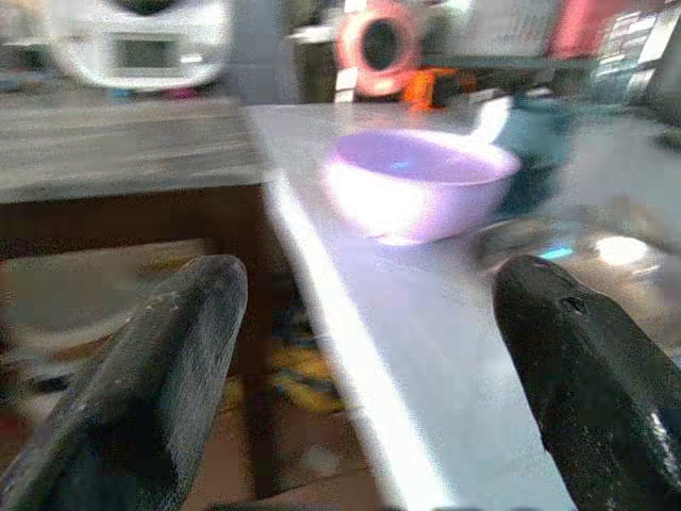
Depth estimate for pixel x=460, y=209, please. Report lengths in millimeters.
282
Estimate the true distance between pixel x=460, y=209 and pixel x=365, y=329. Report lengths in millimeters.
104
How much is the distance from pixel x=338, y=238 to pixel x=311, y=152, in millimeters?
217
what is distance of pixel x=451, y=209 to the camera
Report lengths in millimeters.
281
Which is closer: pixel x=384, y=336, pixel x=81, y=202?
pixel x=384, y=336
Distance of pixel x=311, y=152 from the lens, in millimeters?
513
